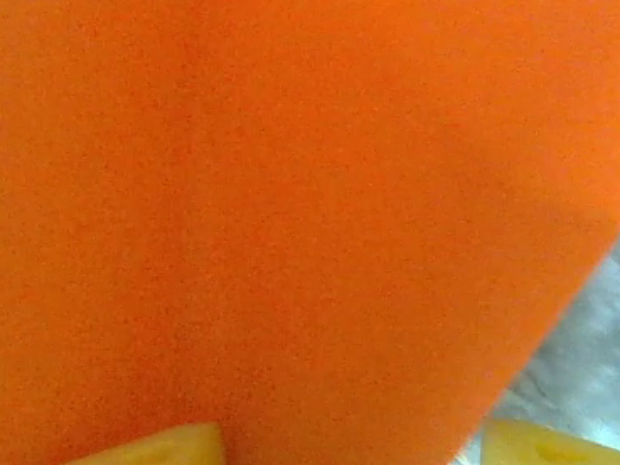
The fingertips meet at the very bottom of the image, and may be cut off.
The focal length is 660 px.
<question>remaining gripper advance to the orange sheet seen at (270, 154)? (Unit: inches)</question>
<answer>about 0.6 in</answer>
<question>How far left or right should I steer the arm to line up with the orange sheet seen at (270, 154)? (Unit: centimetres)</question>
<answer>left by 1.1 cm</answer>
